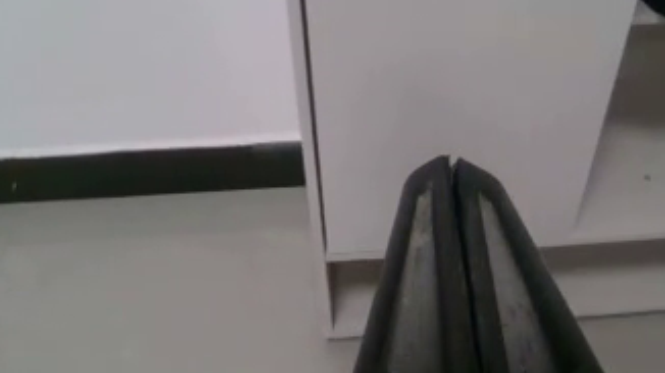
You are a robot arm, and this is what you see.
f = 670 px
The estimated depth of pixel (329, 186) from the camera is 21 inches.
Measured from the camera, the closer of pixel (239, 115) and pixel (592, 82) is pixel (592, 82).
From the viewpoint of this photo, pixel (647, 310) is 28 inches away.
Taking depth into account, pixel (176, 27) and pixel (592, 82) are 18 inches apart.
Of pixel (304, 72) and pixel (190, 113), the shallower in depth is pixel (304, 72).
The distance between the lens and pixel (176, 27) is 29 inches.
The 3D distance between pixel (647, 310) and pixel (304, 72) comes to 19 inches.
